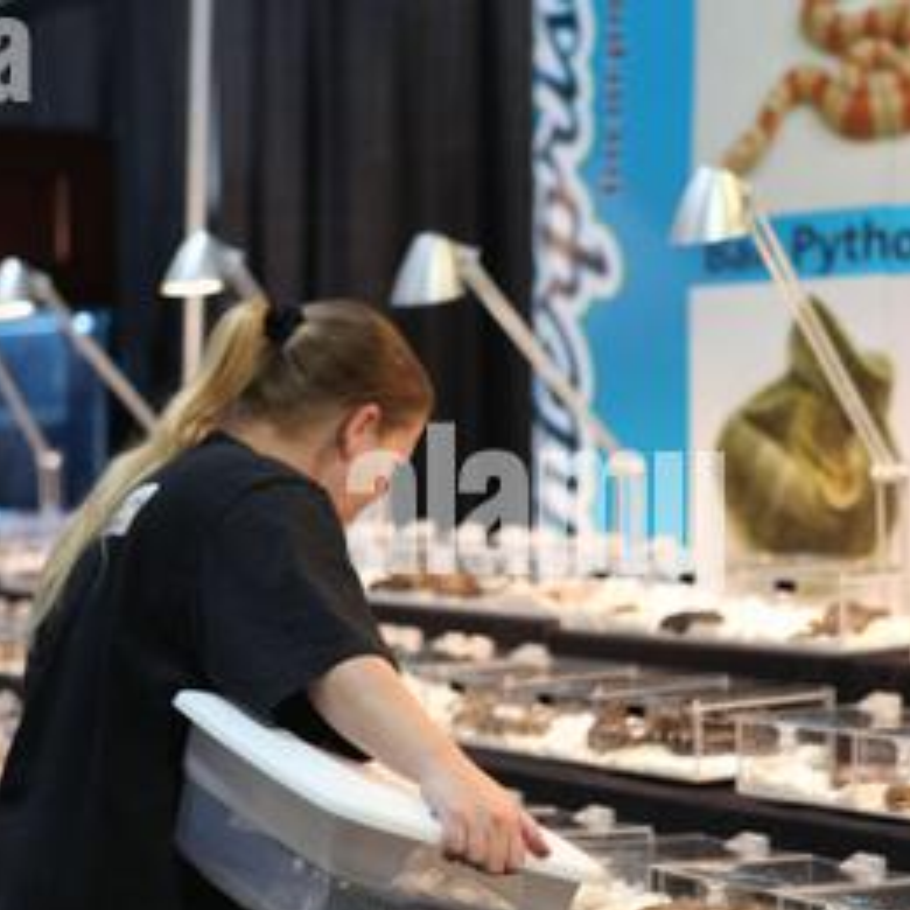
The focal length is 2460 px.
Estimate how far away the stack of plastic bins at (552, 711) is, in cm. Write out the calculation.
Endpoints: (454, 678), (655, 678)
True size ≈ 34.8 cm
Apparent size = 655 − 454 = 201 px
Depth = focal length × true size / apparent size = 2460 × 34.8 / 201 = 425.9 cm
